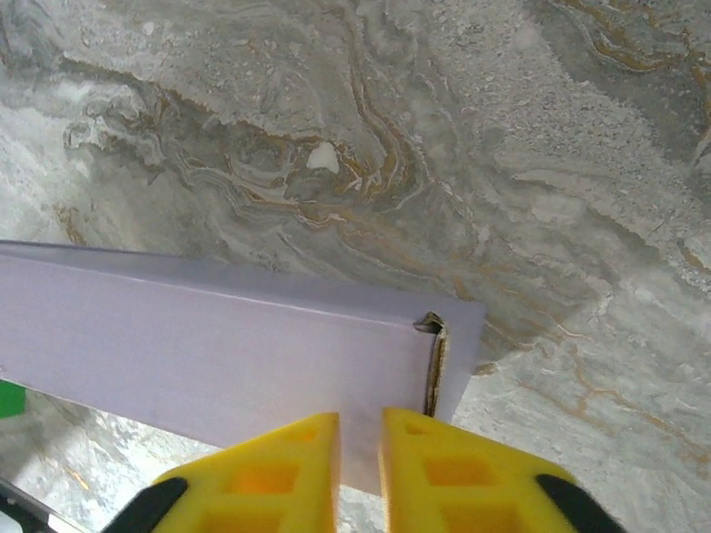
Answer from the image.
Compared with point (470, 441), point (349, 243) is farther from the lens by 179 mm.
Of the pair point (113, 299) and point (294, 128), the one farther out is point (294, 128).
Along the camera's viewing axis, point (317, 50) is 268 mm out.
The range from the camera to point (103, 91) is 326 mm.
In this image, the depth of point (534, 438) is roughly 215 mm.
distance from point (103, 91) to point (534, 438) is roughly 373 mm
